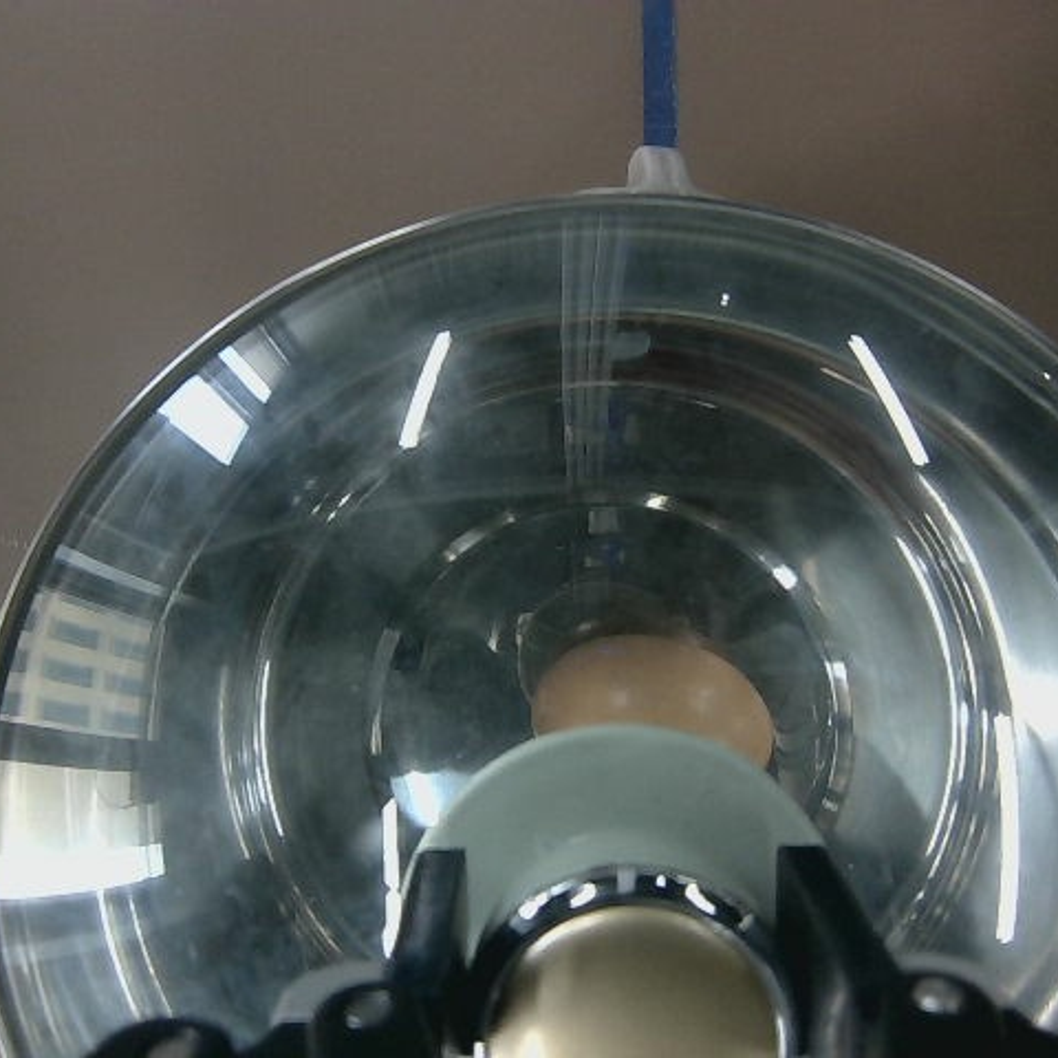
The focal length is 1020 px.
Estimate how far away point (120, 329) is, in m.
0.319
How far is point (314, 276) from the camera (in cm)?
18.6
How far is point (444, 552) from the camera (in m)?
0.258
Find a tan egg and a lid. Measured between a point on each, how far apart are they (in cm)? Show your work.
Tan egg: at (657, 682), depth ≈ 26.1 cm
Lid: at (265, 693), depth ≈ 24.8 cm
Offset in the image plane ≈ 9.7 cm
Depth offset = 26.1 − 24.8 = 1.3 cm
Total distance = √(offset in the image plane² + depth offset²) = √(9.7² + 1.3²) = 9.8 cm
